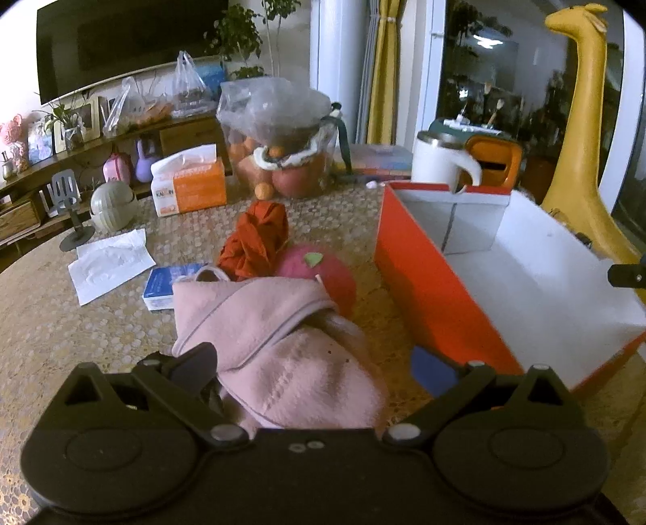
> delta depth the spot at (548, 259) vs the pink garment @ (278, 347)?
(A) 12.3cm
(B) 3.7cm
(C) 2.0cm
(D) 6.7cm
A
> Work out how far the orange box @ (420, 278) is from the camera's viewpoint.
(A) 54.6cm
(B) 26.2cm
B
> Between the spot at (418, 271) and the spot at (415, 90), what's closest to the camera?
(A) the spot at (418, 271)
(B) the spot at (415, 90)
A
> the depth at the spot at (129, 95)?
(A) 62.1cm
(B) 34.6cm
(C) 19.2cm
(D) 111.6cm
D
